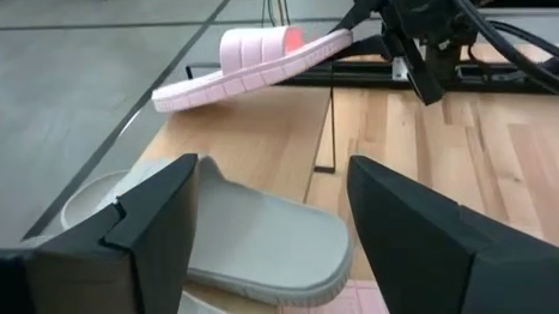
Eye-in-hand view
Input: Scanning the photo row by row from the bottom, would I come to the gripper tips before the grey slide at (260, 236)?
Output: no
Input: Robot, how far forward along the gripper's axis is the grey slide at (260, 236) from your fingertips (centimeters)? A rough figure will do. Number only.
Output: 16
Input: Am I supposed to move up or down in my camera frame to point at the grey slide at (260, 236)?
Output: down
